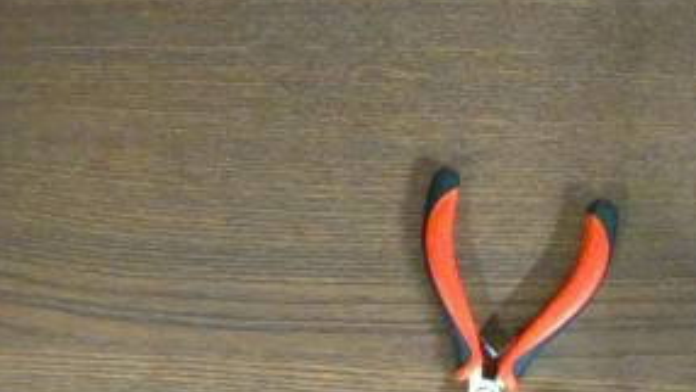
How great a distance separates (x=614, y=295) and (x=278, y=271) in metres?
0.135

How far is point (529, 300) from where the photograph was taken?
0.320 m

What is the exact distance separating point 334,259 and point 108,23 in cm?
14.3

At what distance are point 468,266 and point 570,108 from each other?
0.077 meters

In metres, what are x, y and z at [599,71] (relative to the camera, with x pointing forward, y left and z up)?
(0.333, -0.102, 0.050)

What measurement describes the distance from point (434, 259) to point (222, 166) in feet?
0.317

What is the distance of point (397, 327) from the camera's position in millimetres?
320

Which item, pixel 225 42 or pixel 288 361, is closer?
pixel 288 361

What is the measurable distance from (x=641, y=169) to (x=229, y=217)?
6.63 inches

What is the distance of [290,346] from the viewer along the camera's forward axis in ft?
1.050

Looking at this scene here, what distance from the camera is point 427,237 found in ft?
1.027

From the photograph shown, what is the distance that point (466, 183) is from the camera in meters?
0.328

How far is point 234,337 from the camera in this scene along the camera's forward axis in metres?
0.322

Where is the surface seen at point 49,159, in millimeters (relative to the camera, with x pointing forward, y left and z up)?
(337, 129, 16)

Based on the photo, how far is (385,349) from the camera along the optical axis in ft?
1.045

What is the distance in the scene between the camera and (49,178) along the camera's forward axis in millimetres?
336

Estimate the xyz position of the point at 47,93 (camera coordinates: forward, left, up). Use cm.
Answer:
(34.2, 13.2, 4.4)

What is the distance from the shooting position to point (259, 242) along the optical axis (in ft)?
1.074

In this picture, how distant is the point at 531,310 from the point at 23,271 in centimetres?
21.3
